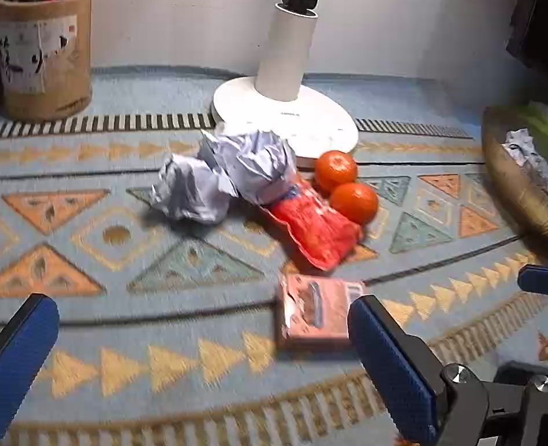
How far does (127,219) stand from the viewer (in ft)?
0.761

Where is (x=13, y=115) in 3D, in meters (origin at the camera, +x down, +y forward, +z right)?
(-0.102, 0.264, -0.248)

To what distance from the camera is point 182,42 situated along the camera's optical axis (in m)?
0.360

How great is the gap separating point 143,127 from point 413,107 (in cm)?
41.1

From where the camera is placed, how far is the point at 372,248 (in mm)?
279

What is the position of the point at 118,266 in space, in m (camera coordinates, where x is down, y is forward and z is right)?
(0.029, 0.205, -0.096)

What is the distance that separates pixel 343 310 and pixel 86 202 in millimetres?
191

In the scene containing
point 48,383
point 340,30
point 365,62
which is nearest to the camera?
point 48,383

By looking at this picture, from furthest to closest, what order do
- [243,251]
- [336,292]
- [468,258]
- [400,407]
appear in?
1. [468,258]
2. [243,251]
3. [336,292]
4. [400,407]

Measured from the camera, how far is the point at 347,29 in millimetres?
418

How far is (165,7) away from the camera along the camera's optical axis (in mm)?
322

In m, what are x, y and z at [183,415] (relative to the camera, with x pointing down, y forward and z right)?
(0.099, 0.158, -0.041)

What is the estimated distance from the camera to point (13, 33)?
0.205m

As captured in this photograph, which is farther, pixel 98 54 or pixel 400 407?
pixel 98 54

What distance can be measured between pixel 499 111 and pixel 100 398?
583mm

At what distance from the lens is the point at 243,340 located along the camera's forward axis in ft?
0.649

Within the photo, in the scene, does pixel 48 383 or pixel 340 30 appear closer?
pixel 48 383

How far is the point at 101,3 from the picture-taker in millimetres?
289

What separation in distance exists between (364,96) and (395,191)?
20.2cm

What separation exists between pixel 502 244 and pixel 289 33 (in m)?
0.319

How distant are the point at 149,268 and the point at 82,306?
49mm

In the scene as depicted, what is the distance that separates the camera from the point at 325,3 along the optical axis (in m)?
0.380

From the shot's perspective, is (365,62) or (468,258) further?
(365,62)
